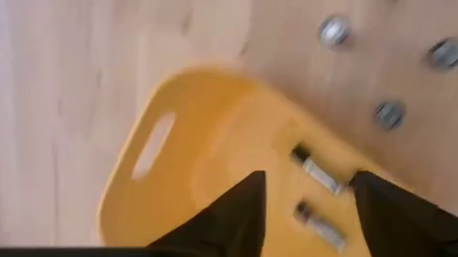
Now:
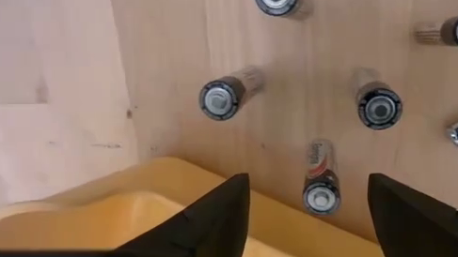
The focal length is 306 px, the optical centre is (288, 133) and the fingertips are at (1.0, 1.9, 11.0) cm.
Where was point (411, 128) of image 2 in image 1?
out of view
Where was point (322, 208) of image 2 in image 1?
[389, 118]
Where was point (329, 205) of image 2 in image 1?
[394, 118]
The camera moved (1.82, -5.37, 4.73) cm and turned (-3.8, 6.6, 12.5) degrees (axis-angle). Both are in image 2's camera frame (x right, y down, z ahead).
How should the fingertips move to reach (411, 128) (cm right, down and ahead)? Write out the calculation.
Same point in image 1: out of view, so can't triangulate
Depth ≈ 15.3 cm
Right of the camera = (x - centre x) * depth / focal length = (411 - 288) * 15.3 / 306 = 6.2 cm
Down from the camera = (y - centre y) * depth / focal length = (128 - 133) * 15.3 / 306 = -0.2 cm
From the fingertips = (right, down, depth) - fingertips = (6.2, -0.2, 15.3) - (1.0, 1.9, 11.0) = (5.2, -2.1, 4.3) cm
Between the fingers? no
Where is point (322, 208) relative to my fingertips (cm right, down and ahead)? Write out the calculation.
Same point in image 1: (389, 118)
Lens distortion: small
With the camera's turn undone = (389, 118) rotated by (3.8, -6.6, -12.5) degrees = (344, 81)
Parallax in y = 81 - 208 = -127 px
Pixels from centre = 81 - 133 = -52 px
Depth = (focal length * move down - pixels from centre * move ahead) / parallax = (306 * (-5.37) - (-52) * 4.73) / (-127) = (-1643.22 - (-245.96)) / (-127) = -1397.26 / (-127) = 11.0 cm
Right of the camera = (x - centre x) * depth / focal length = (322 - 288) * 11.0 / 306 = 1.2 cm
Down from the camera = (y - centre y) * depth / focal length = (208 - 133) * 11.0 / 306 = 2.7 cm
From the fingertips = (right, down, depth) - fingertips = (1.2, 2.7, 11.0) - (1.0, 1.9, 11.0) = (0.2, 0.8, 0.0) cm
Between the fingers? yes
